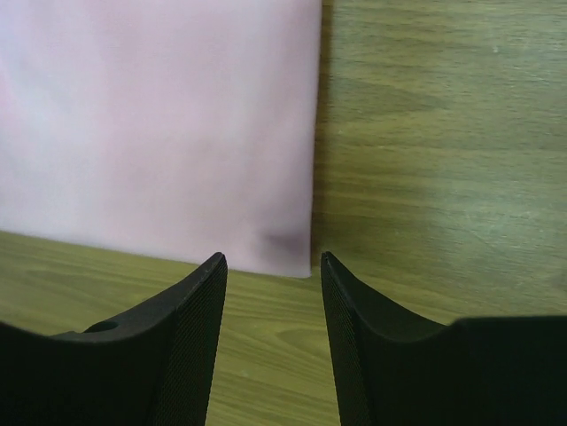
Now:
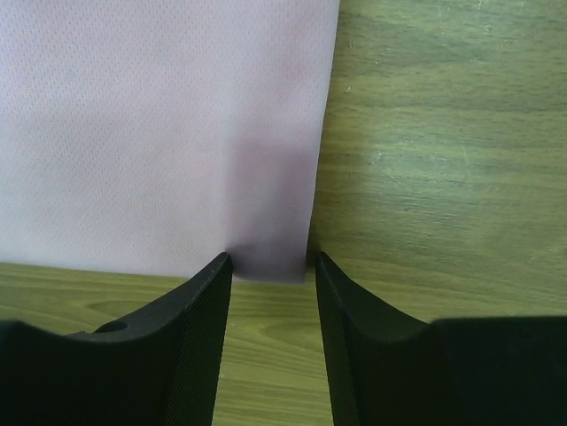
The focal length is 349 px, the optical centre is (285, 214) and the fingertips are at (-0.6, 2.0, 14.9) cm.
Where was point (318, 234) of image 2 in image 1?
[319, 243]
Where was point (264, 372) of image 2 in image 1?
[280, 375]
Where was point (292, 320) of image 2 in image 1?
[303, 327]
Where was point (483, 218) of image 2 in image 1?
[465, 243]
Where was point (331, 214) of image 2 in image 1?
[330, 232]
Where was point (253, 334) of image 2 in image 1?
[270, 336]
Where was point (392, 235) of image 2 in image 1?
[384, 254]
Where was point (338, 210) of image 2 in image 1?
[336, 230]
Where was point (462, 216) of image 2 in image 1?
[446, 240]
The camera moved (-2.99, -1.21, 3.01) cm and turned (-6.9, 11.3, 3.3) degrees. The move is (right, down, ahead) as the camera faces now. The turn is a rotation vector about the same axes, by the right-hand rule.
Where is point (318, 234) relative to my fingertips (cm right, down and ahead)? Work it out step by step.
Same point in image 1: (319, 243)
Lens distortion: small
Corrected for the turn = (319, 243) rotated by (6.9, -11.3, -3.3) degrees = (250, 201)
Parallax in x = 250 - 318 = -68 px
Pixels from centre = 250 - 285 = -35 px
Depth = (focal length · move right - pixels from centre · move ahead) / parallax = (349 · (-2.99) - (-35) · 3.01) / (-68) = (-1043.51 - (-105.35)) / (-68) = -938.16 / (-68) = 13.8 cm
Right of the camera = (x - centre x) · depth / focal length = (318 - 285) · 13.8 / 349 = 1.3 cm
Down from the camera = (y - centre y) · depth / focal length = (234 - 214) · 13.8 / 349 = 0.8 cm
From the fingertips = (right, down, depth) - fingertips = (1.3, 0.8, 13.8) - (-0.6, 2.0, 14.9) = (1.9, -1.2, -1.1) cm
If I closed now, would that point be between the fingertips? maybe
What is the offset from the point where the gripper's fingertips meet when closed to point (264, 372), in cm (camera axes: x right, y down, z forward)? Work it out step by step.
Same point in image 1: (280, 375)
Lens distortion: small
Corrected for the turn = (280, 375) rotated by (6.9, -11.3, -3.3) degrees = (220, 331)
Parallax in x = 220 - 264 = -44 px
Pixels from centre = 220 - 285 = -65 px
Depth = (focal length · move right - pixels from centre · move ahead) / parallax = (349 · (-2.99) - (-65) · 3.01) / (-44) = (-1043.51 - (-195.65)) / (-44) = -847.86 / (-44) = 19.3 cm
Right of the camera = (x - centre x) · depth / focal length = (264 - 285) · 19.3 / 349 = -1.2 cm
Down from the camera = (y - centre y) · depth / focal length = (372 - 214) · 19.3 / 349 = 8.7 cm
From the fingertips = (right, down, depth) - fingertips = (-1.2, 8.7, 19.3) - (-0.6, 2.0, 14.9) = (-0.6, 6.7, 4.4) cm
If I closed now, would that point be between the fingertips? no
